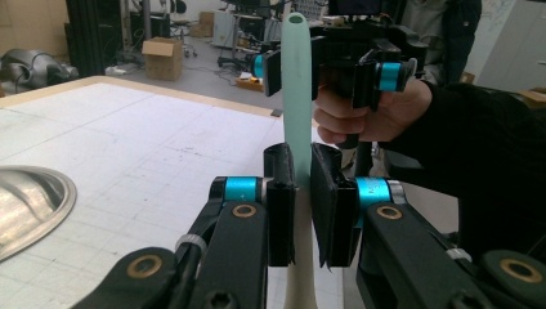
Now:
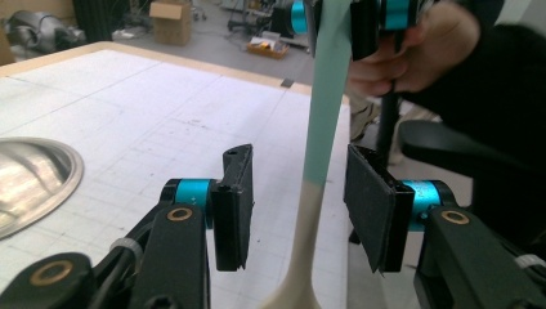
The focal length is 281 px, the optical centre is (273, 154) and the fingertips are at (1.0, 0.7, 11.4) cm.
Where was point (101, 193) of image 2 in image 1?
[94, 219]
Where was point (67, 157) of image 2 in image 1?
[60, 184]
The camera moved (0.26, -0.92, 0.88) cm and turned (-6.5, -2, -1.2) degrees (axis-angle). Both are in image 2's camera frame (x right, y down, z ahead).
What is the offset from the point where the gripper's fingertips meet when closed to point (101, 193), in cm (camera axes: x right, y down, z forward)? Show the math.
In image 1: (94, 219)
Lens distortion: small
Corrected for the turn = (94, 219) rotated by (6.5, 2, 1.2) degrees = (110, 182)
Disparity in y = 182 - 193 = -11 px
Pixels from centre = 182 - 154 = 28 px
Depth = (focal length · move down - pixels from centre · move ahead) / disparity = (281 · (-0.92) - 28 · 0.88) / (-11) = (-258.52 - 24.64) / (-11) = -283.16 / (-11) = 25.7 cm
Right of the camera ≈ -15.9 cm
Down from the camera ≈ 3.7 cm
From the fingertips = (right, down, depth) - fingertips = (-15.9, 3.7, 25.7) - (1.0, 0.7, 11.4) = (-16.9, 3.0, 14.3) cm
Would closing now pinch that exact spot? no
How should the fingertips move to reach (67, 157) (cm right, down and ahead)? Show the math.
In image 1: (60, 184)
Lens distortion: small, but there's too little parallax to triangulate reliably
Estimated depth ≈ 27.5 cm
Right of the camera ≈ -20.4 cm
Down from the camera ≈ 0.4 cm
From the fingertips = (right, down, depth) - fingertips = (-20.4, 0.4, 27.5) - (1.0, 0.7, 11.4) = (-21.4, -0.3, 16.1) cm
Would closing now pinch that exact spot? no
